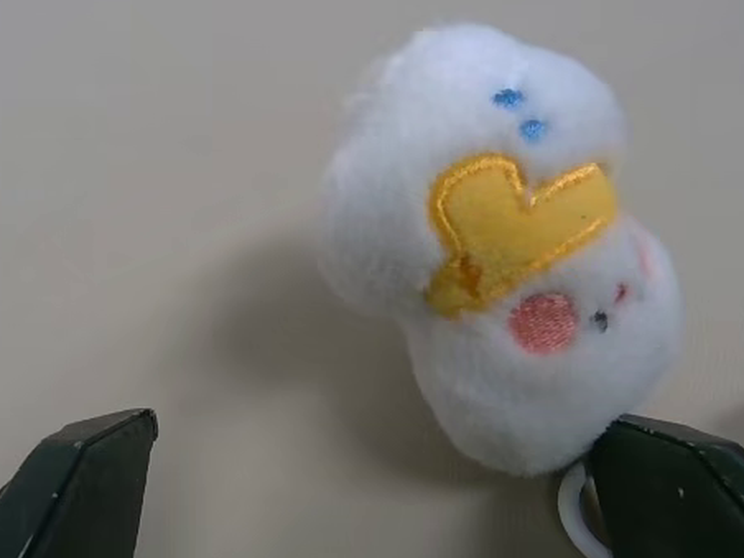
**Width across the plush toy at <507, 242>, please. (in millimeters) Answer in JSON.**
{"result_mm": 39}

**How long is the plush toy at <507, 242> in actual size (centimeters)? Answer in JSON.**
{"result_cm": 6.1}

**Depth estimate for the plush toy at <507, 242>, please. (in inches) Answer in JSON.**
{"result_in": 3.3}

